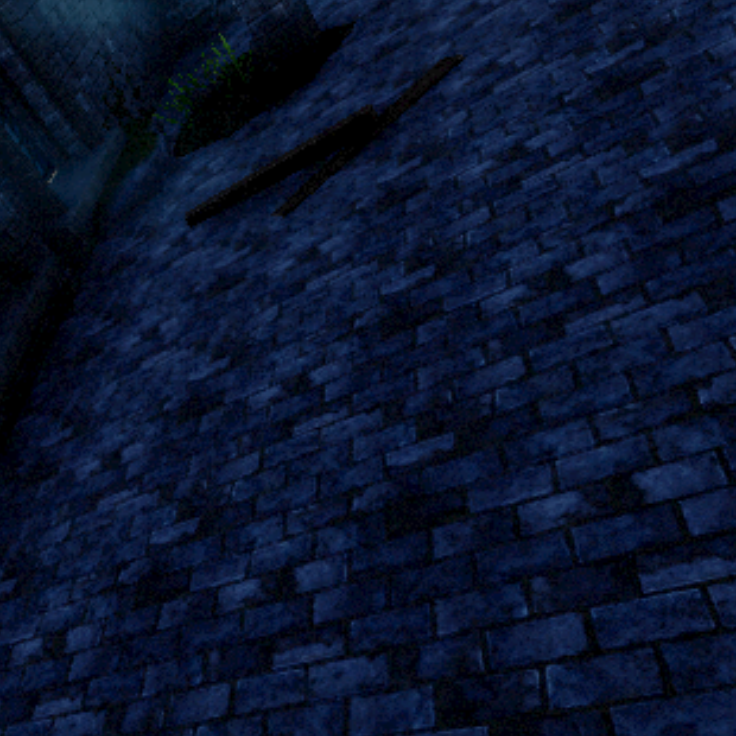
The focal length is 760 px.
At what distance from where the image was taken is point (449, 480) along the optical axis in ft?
11.8

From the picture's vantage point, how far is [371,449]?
13.1 ft

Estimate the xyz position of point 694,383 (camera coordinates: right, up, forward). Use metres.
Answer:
(1.27, -0.10, 3.42)

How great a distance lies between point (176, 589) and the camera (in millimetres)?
3822

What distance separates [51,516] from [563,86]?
15.0ft

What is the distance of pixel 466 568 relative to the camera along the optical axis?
125 inches

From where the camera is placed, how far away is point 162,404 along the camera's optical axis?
5.33 meters

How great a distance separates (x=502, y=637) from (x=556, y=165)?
321cm

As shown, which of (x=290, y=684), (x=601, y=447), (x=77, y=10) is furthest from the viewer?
(x=77, y=10)

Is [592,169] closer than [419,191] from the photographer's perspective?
Yes

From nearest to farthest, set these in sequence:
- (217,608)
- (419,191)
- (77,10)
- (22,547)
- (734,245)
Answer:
(217,608)
(734,245)
(22,547)
(419,191)
(77,10)

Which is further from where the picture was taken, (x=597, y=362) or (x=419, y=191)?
(x=419, y=191)

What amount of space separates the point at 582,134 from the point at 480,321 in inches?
63.8

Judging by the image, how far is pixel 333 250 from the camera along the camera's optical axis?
577cm

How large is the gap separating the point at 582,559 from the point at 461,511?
0.58 metres

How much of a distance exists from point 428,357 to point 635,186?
55.4 inches

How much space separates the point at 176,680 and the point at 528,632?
164 centimetres

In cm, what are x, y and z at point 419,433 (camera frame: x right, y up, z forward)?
(23, -35, 392)

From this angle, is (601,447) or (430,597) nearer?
(430,597)

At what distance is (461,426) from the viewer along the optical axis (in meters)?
3.82

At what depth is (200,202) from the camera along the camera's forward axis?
7933 mm

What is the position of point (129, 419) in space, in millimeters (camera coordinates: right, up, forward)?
(-1768, -377, 5411)

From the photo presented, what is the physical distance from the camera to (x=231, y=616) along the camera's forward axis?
3.52 m
